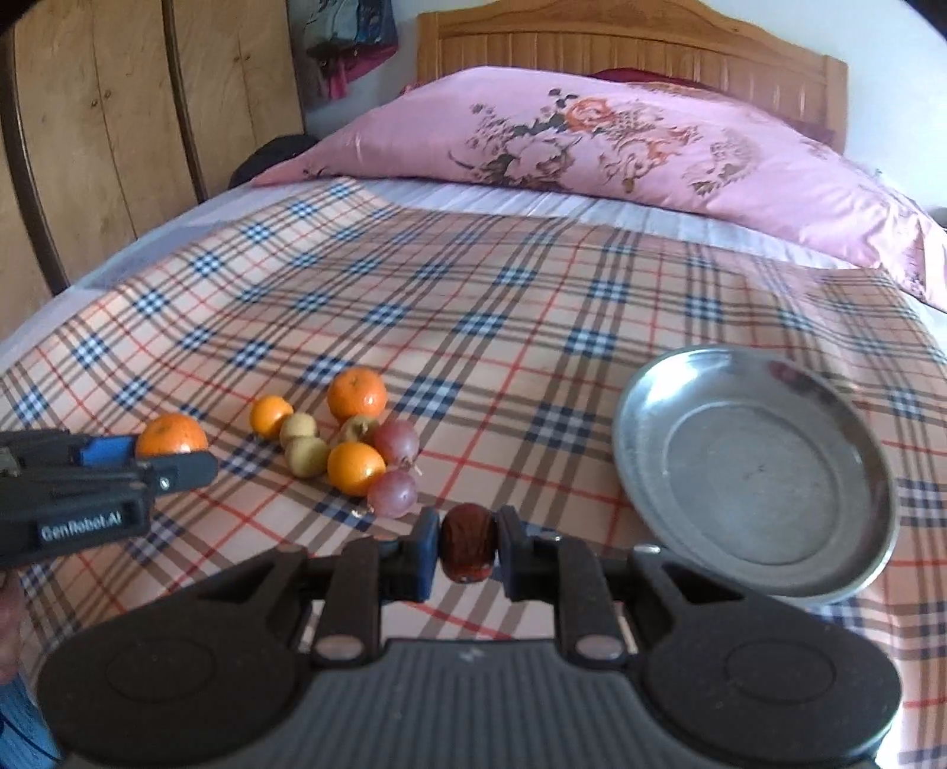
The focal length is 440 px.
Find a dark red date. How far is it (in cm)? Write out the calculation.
Pixel: (467, 542)
Edges: (468, 503), (468, 582)
Size in the image = 582 - 503 = 79 px
Real size ~ 2.4 cm
Distance from the camera = focal length * real size / size in the image = 440 * 2.4 / 79 = 13.4 cm
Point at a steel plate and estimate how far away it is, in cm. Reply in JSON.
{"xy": [751, 473], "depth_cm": 24.8}
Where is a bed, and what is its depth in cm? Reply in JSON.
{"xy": [473, 308], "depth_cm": 41.2}
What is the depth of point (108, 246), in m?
1.225
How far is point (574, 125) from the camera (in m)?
0.672
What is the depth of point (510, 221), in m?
0.580
